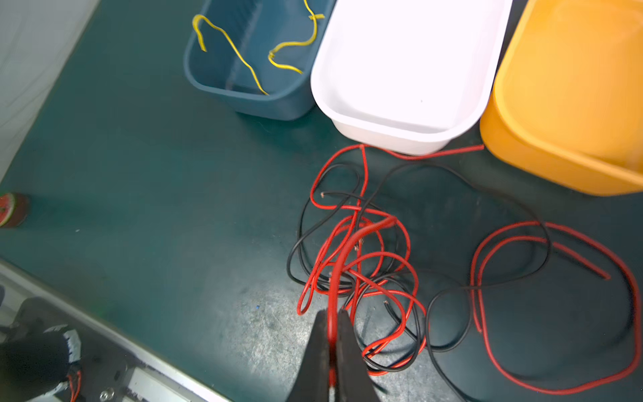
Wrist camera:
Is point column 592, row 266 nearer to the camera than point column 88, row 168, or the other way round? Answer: Point column 592, row 266.
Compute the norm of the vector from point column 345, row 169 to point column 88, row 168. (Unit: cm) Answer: 41.1 centimeters.
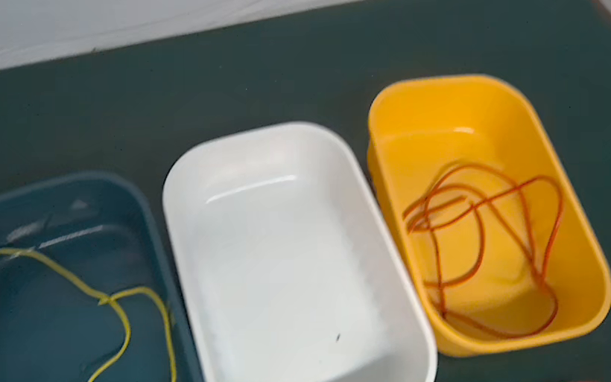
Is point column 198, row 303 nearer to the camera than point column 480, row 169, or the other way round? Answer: Point column 198, row 303.
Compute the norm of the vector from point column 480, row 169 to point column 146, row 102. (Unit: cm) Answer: 35.2 centimeters.
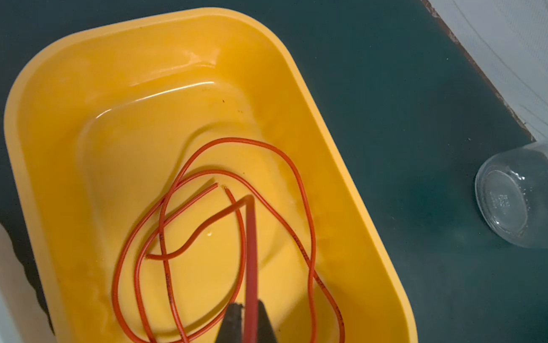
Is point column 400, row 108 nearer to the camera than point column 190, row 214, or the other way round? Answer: Point column 190, row 214.
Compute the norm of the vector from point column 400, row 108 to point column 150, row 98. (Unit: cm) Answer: 23.6 centimeters.
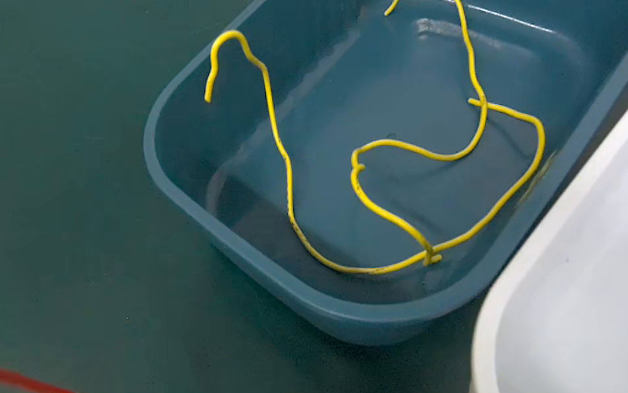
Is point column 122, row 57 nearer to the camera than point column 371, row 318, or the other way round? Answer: Point column 371, row 318.
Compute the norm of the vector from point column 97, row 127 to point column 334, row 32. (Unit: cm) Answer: 17.4 centimeters.
